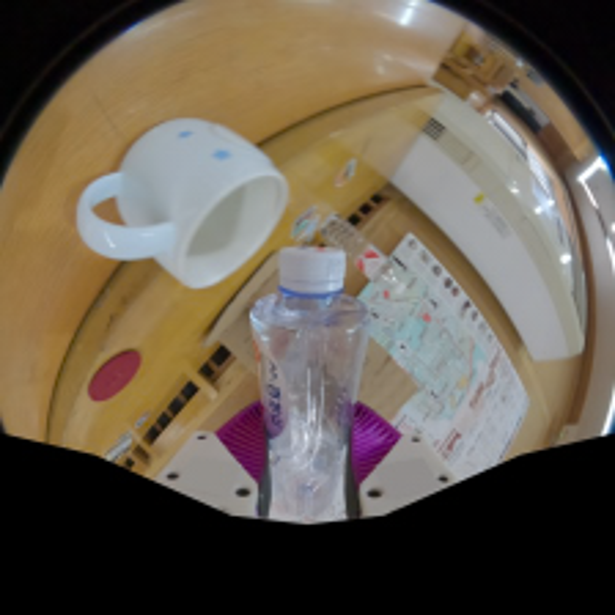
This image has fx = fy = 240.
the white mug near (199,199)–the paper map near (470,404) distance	103.9 cm
